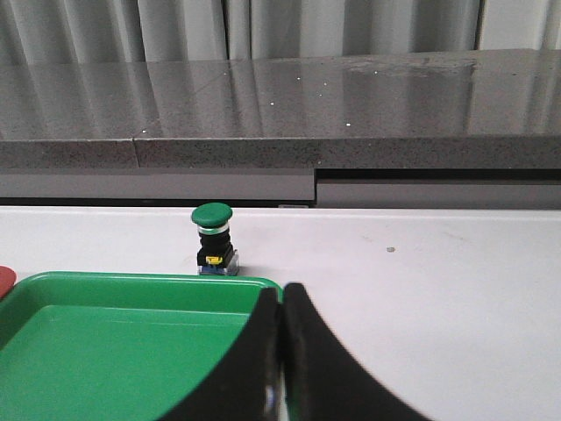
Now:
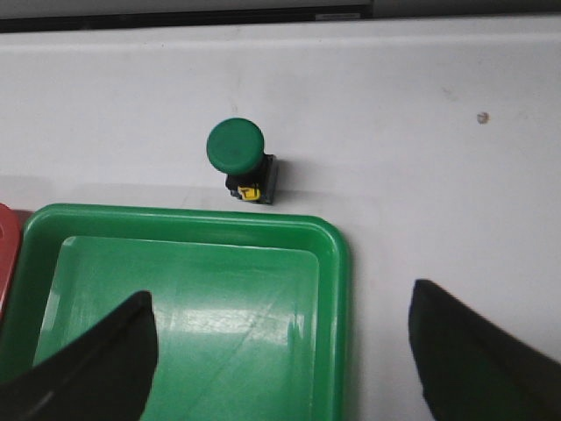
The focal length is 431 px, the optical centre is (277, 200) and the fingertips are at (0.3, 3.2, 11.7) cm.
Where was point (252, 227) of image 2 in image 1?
[208, 287]
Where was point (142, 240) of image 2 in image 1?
[112, 308]
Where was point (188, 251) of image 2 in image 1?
[152, 314]
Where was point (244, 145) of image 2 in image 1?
[218, 213]
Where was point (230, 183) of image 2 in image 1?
[201, 254]
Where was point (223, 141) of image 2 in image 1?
[204, 209]
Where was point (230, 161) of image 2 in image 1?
[206, 217]
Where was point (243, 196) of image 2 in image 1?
[209, 261]
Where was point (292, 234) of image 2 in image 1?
[241, 293]
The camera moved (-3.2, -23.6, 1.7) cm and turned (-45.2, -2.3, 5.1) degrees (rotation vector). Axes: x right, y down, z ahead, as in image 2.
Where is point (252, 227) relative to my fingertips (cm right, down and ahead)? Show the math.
Same point in image 1: (208, 287)
Lens distortion: small
With the camera's turn undone = (208, 287) rotated by (45.2, 2.3, -5.1) degrees = (208, -80)
Shift in y = -80 − 227 = -307 px
Pixels from centre = -80 − 200 = -280 px
Depth = (focal length × move down − pixels from centre × move ahead) ÷ shift = (431 × (-23.6) − (-280) × 1.7) ÷ (-307) = (-10171.6 − (-476)) ÷ (-307) = -9695.6 ÷ (-307) = 31.6 cm
Right of the camera = (x − centre x) × depth ÷ focal length = (252 − 277) × 31.6 ÷ 431 = -1.8 cm
Down from the camera = (y − centre y) × depth ÷ focal length = (227 − 200) × 31.6 ÷ 431 = 2.0 cm
From the fingertips = (right, down, depth) − fingertips = (-1.8, 2.0, 31.6) − (0.3, 3.2, 11.7) = (-2.1, -1.2, 19.9) cm
Between the fingers? no
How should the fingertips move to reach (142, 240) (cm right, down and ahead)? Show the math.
Same point in image 1: (112, 308)
Lens distortion: small
With the camera's turn undone = (112, 308) rotated by (45.2, 2.3, -5.1) degrees = (109, -42)
Shift in y = -42 − 240 = -282 px
Pixels from centre = -42 − 200 = -242 px
Depth = (focal length × move down − pixels from centre × move ahead) ÷ shift = (431 × (-23.6) − (-242) × 1.7) ÷ (-282) = (-10171.6 − (-411.4)) ÷ (-282) = -9760.2 ÷ (-282) = 34.6 cm
Right of the camera = (x − centre x) × depth ÷ focal length = (142 − 277) × 34.6 ÷ 431 = -10.8 cm
Down from the camera = (y − centre y) × depth ÷ focal length = (240 − 200) × 34.6 ÷ 431 = 3.2 cm
From the fingertips = (right, down, depth) − fingertips = (-10.8, 3.2, 34.6) − (0.3, 3.2, 11.7) = (-11.1, 0.0, 22.9) cm
Between the fingers? no
